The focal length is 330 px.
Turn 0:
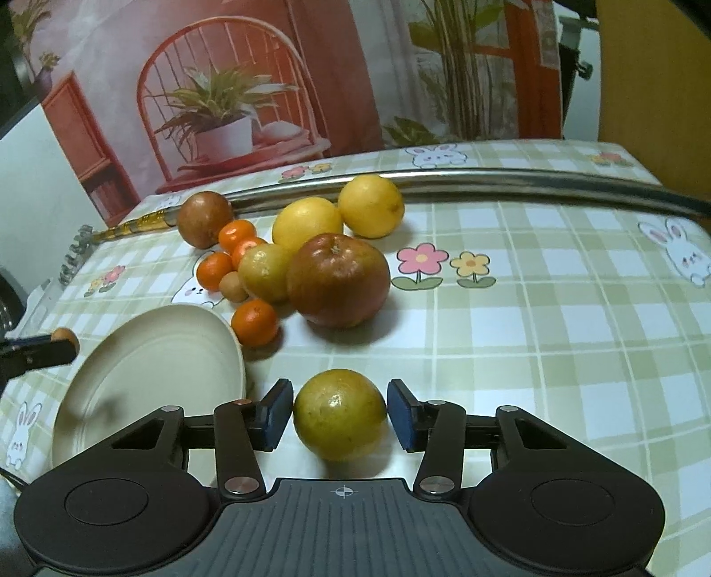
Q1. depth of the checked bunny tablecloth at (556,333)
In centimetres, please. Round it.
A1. 18 centimeters

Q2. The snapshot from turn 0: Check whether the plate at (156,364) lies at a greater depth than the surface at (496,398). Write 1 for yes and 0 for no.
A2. 1

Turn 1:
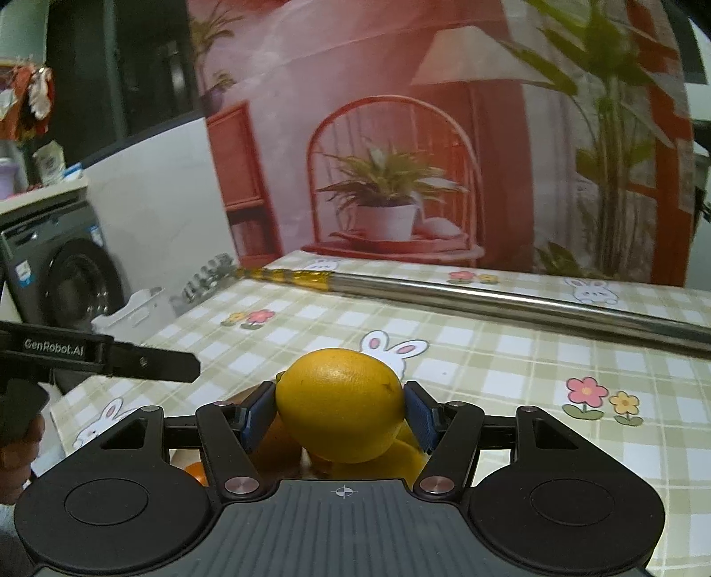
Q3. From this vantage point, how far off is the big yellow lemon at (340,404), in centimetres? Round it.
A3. 12 centimeters

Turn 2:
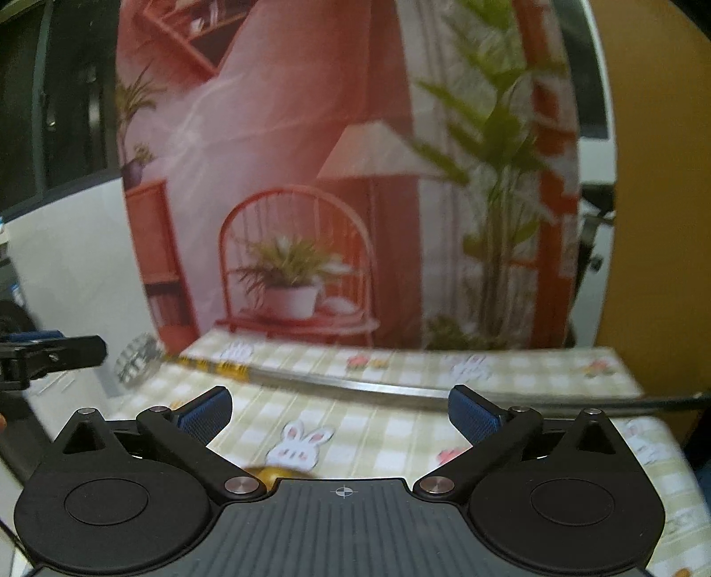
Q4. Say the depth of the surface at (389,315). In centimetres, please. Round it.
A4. 82 centimeters

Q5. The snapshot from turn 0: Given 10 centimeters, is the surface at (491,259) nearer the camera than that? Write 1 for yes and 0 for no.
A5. 0

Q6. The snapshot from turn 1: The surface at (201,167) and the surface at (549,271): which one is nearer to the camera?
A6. The surface at (549,271)

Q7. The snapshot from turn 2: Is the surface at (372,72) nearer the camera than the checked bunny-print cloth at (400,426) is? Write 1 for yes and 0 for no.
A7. 0

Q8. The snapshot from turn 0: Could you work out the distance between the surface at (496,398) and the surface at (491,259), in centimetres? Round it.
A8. 12 centimeters

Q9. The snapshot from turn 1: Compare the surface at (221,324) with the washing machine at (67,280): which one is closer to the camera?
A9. The surface at (221,324)

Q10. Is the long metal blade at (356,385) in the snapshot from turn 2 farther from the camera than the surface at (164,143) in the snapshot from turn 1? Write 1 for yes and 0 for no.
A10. 0

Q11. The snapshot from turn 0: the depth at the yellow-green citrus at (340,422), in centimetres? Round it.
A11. 12 centimeters

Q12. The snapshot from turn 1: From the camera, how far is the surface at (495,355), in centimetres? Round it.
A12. 30 centimeters

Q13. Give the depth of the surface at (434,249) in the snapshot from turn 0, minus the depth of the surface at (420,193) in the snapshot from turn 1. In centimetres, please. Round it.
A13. -41 centimeters

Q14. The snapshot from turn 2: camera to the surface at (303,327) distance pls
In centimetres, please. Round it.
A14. 88 centimeters

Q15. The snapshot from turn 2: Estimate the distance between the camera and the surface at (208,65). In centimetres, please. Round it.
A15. 63 centimeters

